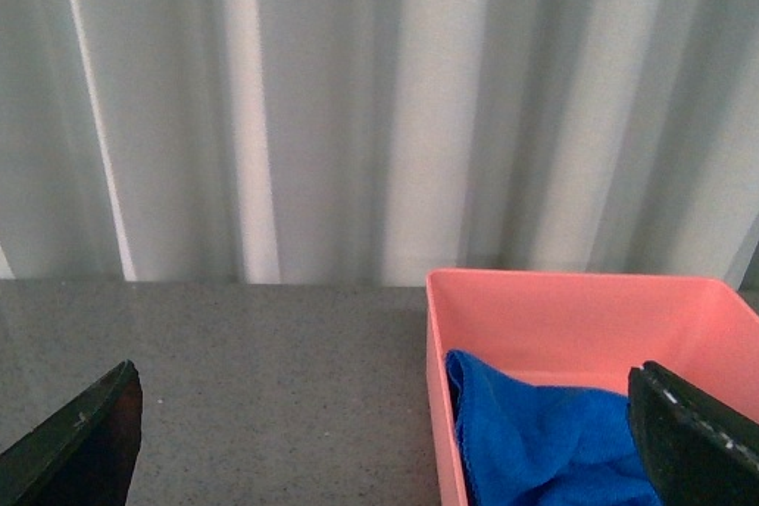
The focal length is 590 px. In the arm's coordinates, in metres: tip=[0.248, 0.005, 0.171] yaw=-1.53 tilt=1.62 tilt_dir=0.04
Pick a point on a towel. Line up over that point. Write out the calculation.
Towel: pixel (546, 492)
Going straight down, the gripper lands: below the image
Offset right in the image ~ 0.121 m
Offset up in the image ~ 0.168 m
Image right, in the arm's axes = (cos(yaw), sin(yaw)) = (cos(-1.53), sin(-1.53)) = (0.041, -0.999)
Image up, in the arm's axes = (-sin(yaw), cos(yaw)) = (0.999, 0.041)
Move = offset right * image right + offset up * image up = 0.121 * (0.041, -0.999) + 0.168 * (0.999, 0.041) = (0.173, -0.114) m
Goal = tip + move = (0.248, 0.005) + (0.173, -0.114) = (0.421, -0.109) m
Distance to move = sqrt(0.173**2 + (-0.114)**2) = 0.207 m
Already lined up (within 0.02 m)? 0.207 >= 0.02, so no
